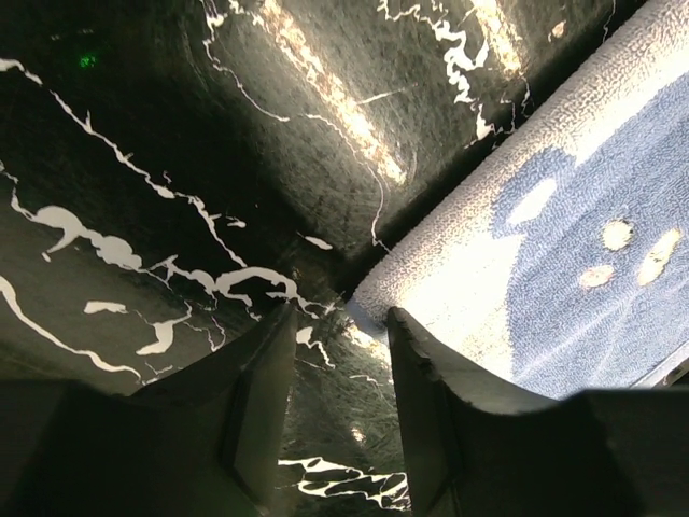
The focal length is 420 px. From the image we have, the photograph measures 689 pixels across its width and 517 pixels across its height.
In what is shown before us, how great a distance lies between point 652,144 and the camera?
157 mm

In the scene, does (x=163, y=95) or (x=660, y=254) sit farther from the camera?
(x=660, y=254)

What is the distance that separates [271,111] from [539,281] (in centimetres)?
12.8

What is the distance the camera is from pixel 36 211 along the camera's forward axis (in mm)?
108

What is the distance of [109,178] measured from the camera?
0.360 feet

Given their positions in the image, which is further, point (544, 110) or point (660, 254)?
point (660, 254)

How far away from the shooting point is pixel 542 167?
5.47 inches

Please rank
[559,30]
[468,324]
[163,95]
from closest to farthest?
[163,95]
[559,30]
[468,324]

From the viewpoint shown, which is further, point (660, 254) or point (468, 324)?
point (660, 254)

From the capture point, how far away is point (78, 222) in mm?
113

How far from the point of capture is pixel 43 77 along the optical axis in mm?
95

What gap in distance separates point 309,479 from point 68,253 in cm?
15.7

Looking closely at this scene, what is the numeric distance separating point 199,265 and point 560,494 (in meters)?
0.12

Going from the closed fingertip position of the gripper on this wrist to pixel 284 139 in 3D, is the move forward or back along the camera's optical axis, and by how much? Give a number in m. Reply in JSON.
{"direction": "back", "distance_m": 0.029}

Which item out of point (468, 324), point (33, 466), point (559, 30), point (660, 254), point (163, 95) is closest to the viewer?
point (33, 466)

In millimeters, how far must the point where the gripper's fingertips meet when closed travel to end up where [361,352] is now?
33

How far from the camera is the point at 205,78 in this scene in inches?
4.17

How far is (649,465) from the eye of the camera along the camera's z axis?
0.099ft

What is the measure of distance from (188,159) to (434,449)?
0.09 m

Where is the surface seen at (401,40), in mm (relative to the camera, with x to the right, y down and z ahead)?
(15, -63, 117)

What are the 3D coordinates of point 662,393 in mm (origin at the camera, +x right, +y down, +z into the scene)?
(26, 11, 34)

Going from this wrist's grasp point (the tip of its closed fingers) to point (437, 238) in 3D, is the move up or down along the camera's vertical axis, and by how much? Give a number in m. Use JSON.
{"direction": "up", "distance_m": 0.027}

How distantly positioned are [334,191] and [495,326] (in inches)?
3.78

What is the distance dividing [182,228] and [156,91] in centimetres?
3.8

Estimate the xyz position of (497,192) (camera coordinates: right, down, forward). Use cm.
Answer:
(5.1, -2.3, 14.0)

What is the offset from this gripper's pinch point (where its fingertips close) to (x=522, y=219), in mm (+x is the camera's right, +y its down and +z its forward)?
(65, -35, 1)

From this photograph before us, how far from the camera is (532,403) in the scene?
67 millimetres
